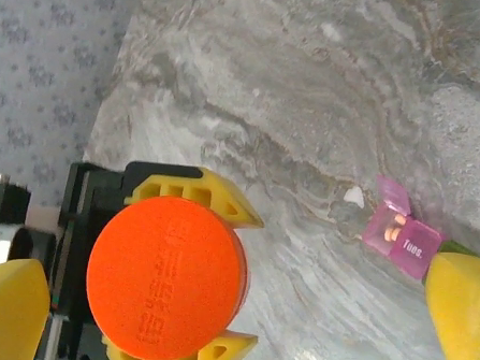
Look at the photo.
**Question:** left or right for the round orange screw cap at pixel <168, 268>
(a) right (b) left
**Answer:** b

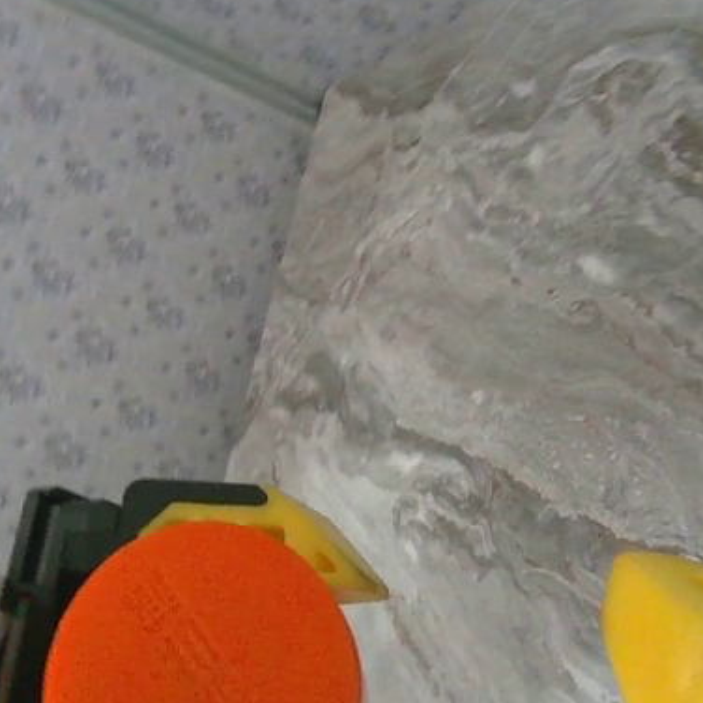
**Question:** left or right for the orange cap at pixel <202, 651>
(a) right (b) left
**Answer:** b

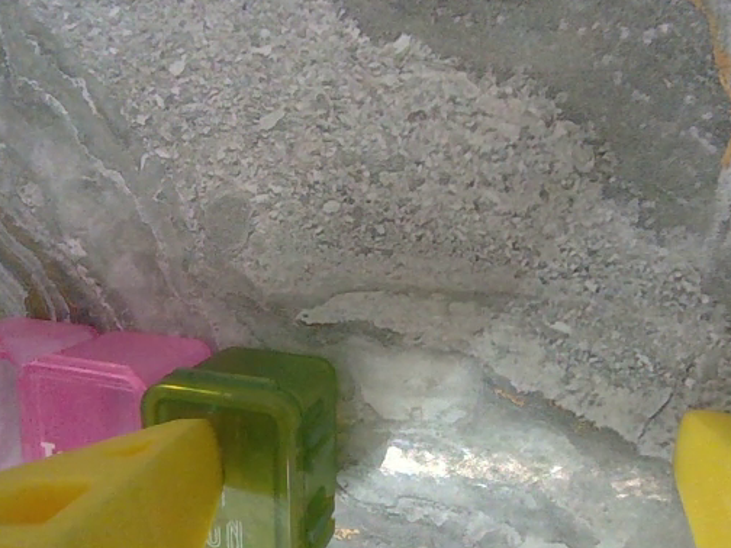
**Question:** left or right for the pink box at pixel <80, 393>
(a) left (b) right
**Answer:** a

